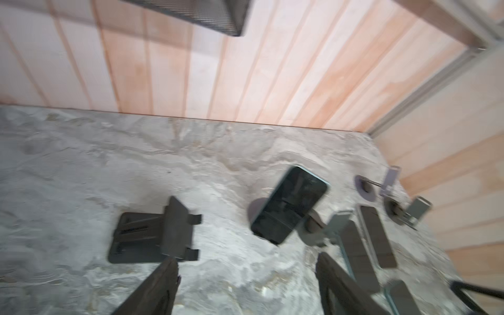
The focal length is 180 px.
For 'the gripper does not have the phone on its ___ side' to be accurate in the camera view, which word goes in the blank, left or right?
1: left
2: right
=> 1: left
Which way should the wrist camera pan, right or left, to bring the black folding stand at pixel [152, 237] to the middle of the image?
1: left
2: right
=> 1: left
